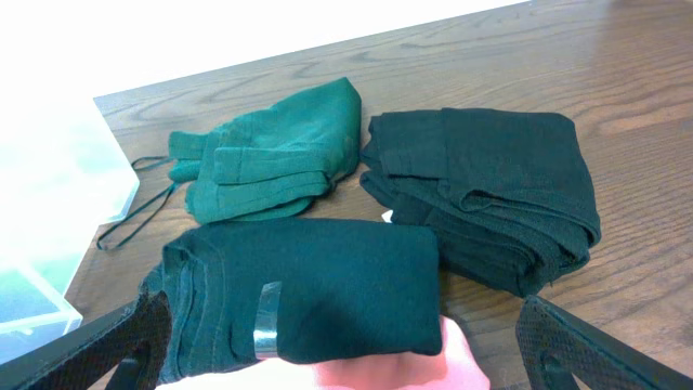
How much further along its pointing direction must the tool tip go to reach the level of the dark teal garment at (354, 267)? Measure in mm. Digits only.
87
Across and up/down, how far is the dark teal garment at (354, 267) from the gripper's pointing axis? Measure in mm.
6 right, 45 down
